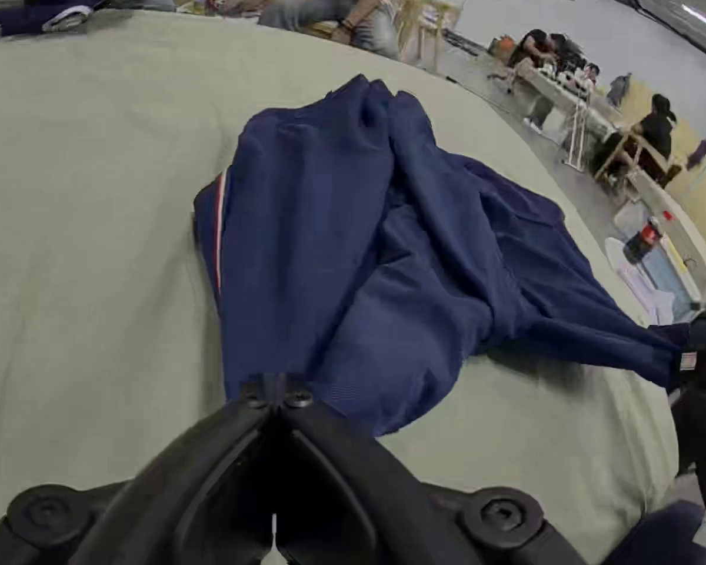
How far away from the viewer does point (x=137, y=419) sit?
167 millimetres

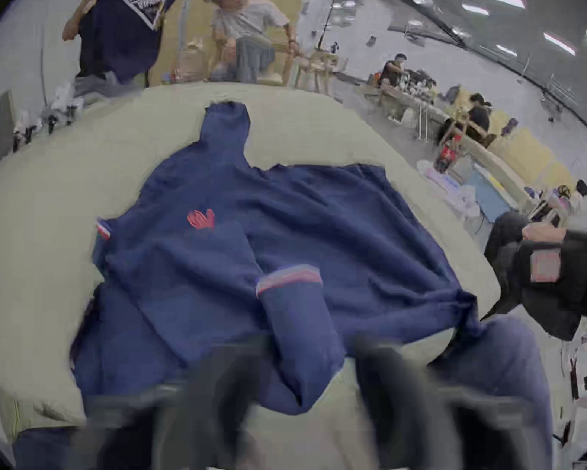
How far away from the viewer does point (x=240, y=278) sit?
211 millimetres

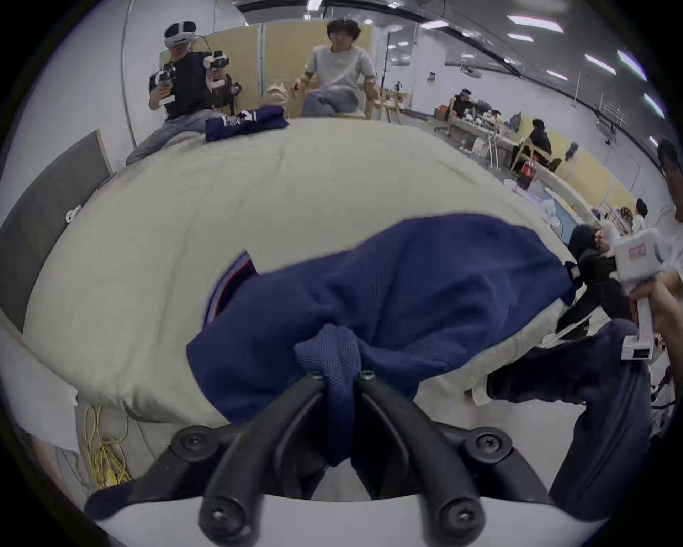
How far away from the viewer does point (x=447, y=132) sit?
3400 millimetres

